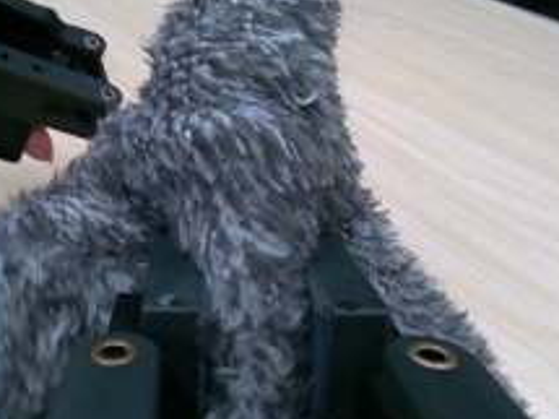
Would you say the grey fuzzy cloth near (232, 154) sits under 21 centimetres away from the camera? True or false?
True

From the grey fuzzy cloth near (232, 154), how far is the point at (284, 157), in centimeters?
0.8 centimetres

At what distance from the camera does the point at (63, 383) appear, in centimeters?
6.0 centimetres

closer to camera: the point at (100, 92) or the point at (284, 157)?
The point at (284, 157)

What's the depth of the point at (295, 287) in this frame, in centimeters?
8.4 centimetres

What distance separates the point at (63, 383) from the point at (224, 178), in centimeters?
3.8 centimetres

